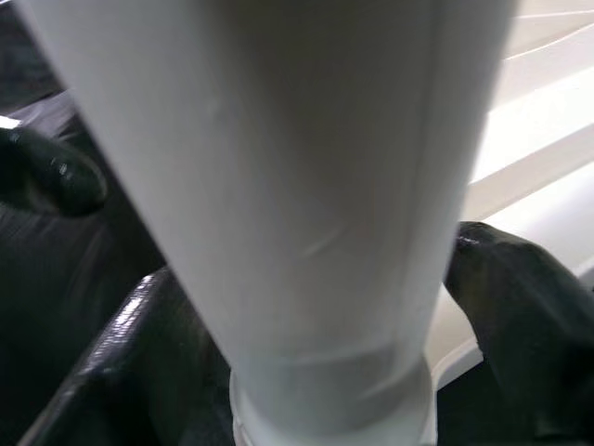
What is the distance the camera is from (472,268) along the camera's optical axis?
0.239ft

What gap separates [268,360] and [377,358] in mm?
18

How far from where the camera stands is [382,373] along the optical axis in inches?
2.52

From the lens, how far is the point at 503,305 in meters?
0.067

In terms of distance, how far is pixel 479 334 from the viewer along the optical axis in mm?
76

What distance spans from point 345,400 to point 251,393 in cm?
1.9

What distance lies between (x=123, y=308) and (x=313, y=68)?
0.181 ft

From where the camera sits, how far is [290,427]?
7.3 cm

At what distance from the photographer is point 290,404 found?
67mm

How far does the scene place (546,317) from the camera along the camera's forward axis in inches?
2.34

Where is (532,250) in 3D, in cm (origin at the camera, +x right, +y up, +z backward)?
(4.3, -0.6, -6.8)

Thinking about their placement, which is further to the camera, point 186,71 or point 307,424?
point 307,424

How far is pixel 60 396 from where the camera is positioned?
0.057 meters

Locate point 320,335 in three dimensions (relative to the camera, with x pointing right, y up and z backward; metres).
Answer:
(0.003, -0.018, -0.057)

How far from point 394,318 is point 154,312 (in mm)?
41

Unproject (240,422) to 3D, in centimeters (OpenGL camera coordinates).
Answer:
(-1.2, -4.3, -7.9)

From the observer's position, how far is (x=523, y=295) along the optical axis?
6.3 centimetres

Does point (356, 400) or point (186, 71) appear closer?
point (186, 71)

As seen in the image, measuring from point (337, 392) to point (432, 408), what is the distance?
32 mm

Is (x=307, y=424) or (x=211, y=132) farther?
(x=307, y=424)

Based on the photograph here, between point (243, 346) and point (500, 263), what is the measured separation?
47mm
